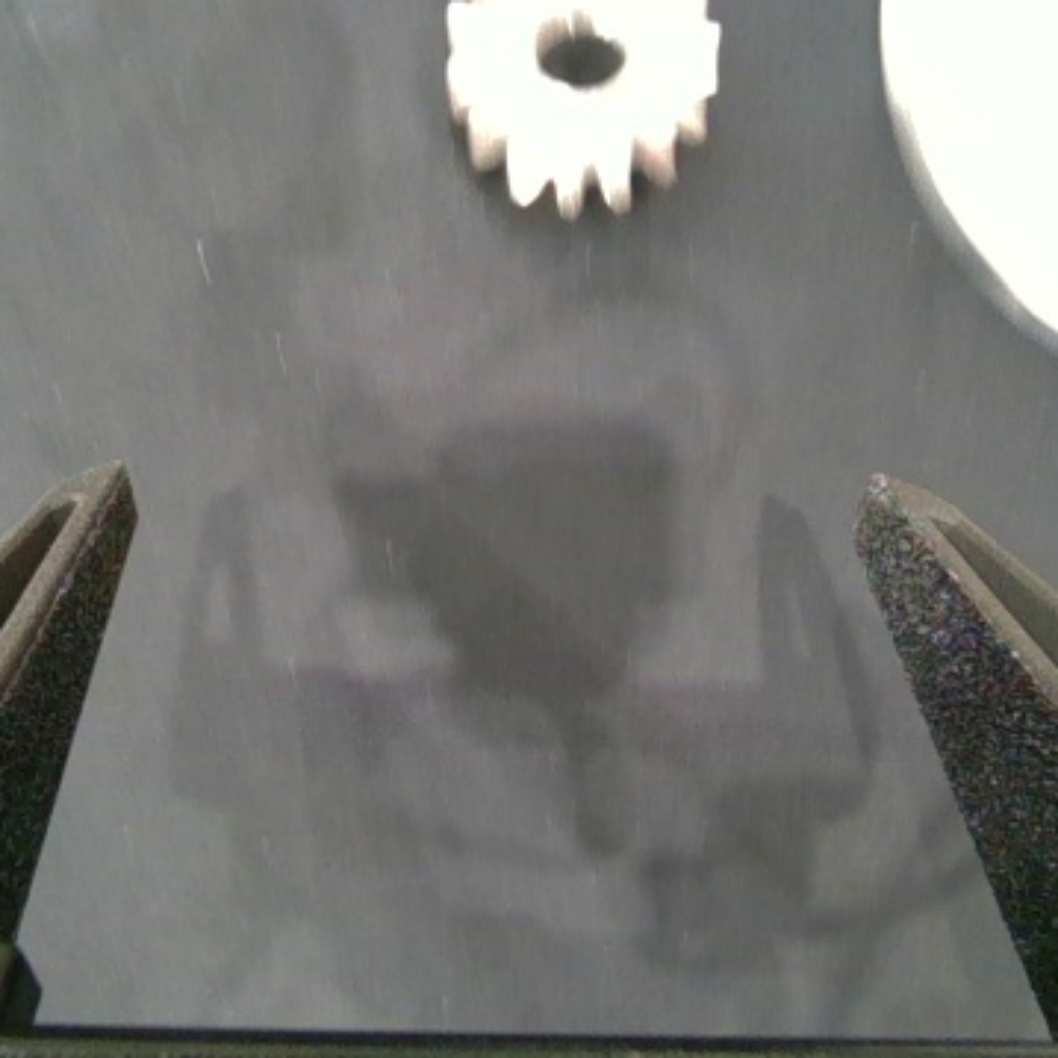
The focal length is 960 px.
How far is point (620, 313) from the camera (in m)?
0.18
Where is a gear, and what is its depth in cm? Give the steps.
Pixel: (582, 72)
Endpoints: (452, 107), (705, 107)
Apparent span = 705 − 452 = 253 px
Real span ≈ 4.2 cm
Depth = focal length × real span / apparent span = 960 × 4.2 / 253 = 15.9 cm
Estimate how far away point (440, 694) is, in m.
0.18
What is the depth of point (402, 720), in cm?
18.4
